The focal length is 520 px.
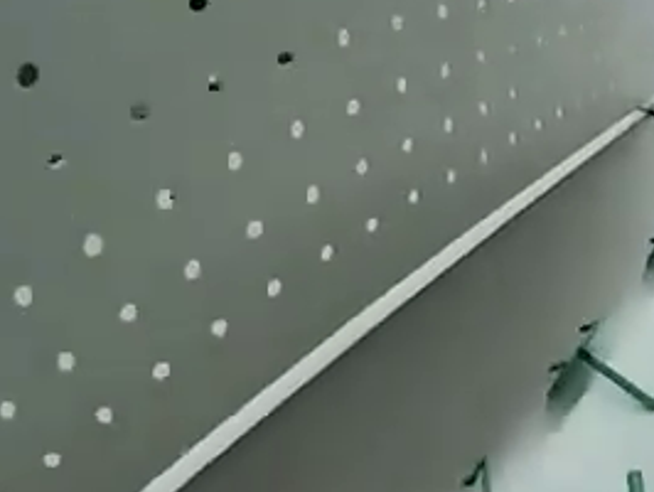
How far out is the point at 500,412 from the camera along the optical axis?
0.18m

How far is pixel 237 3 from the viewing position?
14.3 cm

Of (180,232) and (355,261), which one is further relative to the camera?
(355,261)

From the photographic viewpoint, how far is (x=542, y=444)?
16.6 cm

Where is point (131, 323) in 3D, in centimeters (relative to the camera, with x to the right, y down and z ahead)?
(-6.4, 2.2, 15.8)

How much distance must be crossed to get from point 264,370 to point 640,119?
14.40 inches

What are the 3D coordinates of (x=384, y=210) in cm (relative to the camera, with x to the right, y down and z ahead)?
(2.4, -1.5, 21.9)

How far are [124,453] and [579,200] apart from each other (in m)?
0.28

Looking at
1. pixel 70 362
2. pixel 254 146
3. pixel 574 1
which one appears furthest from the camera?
pixel 574 1

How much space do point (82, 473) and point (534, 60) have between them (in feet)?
0.91

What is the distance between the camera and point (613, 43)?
300 mm

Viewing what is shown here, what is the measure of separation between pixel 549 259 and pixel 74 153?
0.22 meters

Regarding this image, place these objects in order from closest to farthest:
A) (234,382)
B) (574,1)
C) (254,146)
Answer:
(254,146), (234,382), (574,1)

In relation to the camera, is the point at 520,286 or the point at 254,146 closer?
the point at 254,146

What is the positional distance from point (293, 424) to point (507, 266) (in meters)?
0.13

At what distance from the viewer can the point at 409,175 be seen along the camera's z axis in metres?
0.22

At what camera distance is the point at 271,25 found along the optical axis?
0.503ft

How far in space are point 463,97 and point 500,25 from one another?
1.60 inches

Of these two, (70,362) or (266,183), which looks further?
(266,183)

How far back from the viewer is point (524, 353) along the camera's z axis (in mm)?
202

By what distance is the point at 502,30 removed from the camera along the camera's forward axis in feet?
0.73

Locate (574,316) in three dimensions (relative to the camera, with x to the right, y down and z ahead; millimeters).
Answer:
(110, 31, 213)

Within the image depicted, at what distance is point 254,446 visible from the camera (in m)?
0.20
